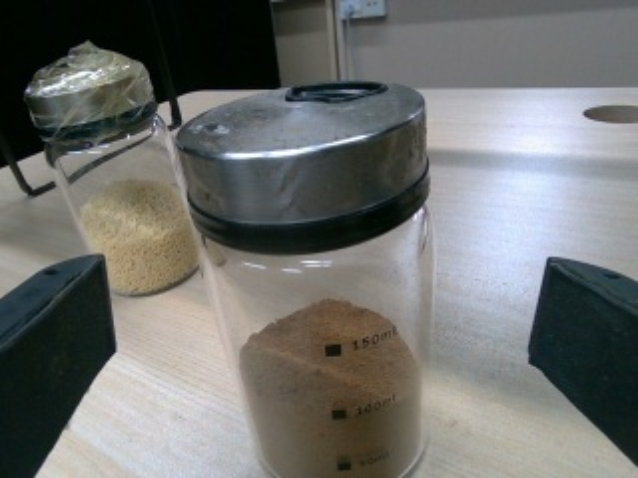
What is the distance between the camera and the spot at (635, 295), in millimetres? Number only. 78
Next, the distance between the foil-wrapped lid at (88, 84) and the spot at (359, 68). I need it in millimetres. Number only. 1690
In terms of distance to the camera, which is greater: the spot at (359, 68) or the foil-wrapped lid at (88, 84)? spot at (359, 68)
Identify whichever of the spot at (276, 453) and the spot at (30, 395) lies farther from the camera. spot at (276, 453)
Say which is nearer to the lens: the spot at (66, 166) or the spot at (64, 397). spot at (64, 397)
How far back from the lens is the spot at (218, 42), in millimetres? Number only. 1314
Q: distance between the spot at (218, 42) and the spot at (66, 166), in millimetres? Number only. 1282
